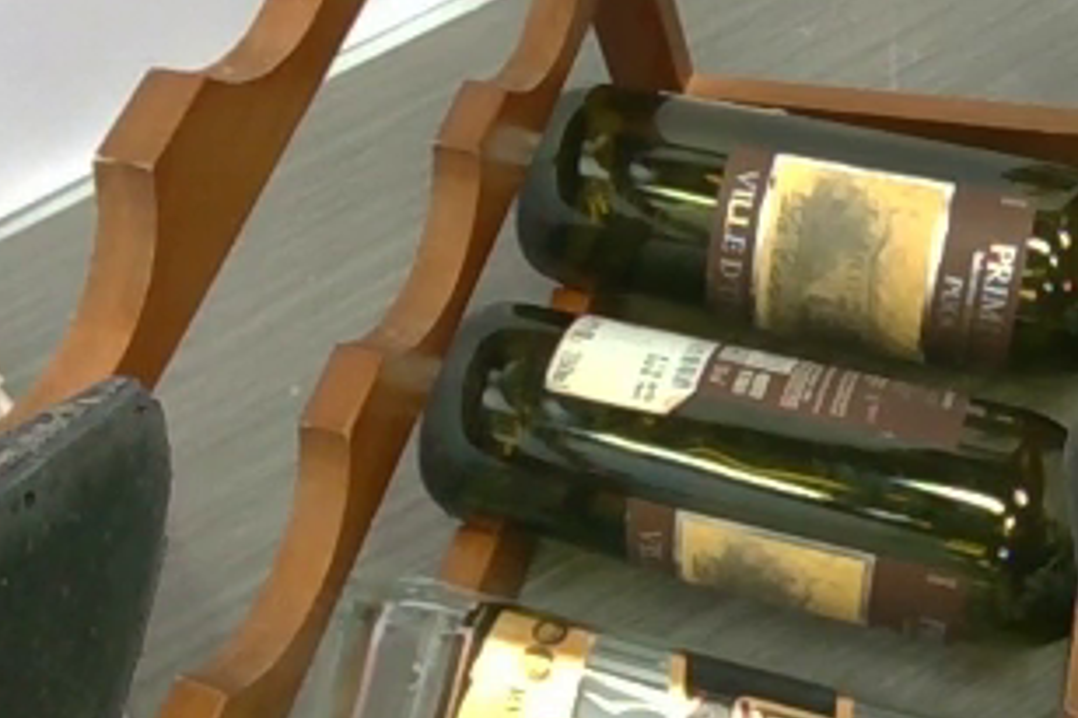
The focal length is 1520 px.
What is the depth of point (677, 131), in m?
0.516
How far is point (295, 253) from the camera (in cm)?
63.6
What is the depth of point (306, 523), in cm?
39.6
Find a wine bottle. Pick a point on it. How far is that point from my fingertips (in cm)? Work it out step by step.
Where the fingertips would meet: at (610, 419), depth ≈ 14.9 cm
Wine bottle: at (817, 488), depth ≈ 43.2 cm
Forward = object depth - fingertip depth = 43.2 - 14.9 = 28.3 cm
Right of the fingertips ≈ 5.4 cm
Down from the fingertips ≈ 5.4 cm
Straight-line distance = sqrt(forward^2 + right^2 + down^2) = sqrt(28.3^2 + 5.4^2 + 5.4^2) = 29.3 cm
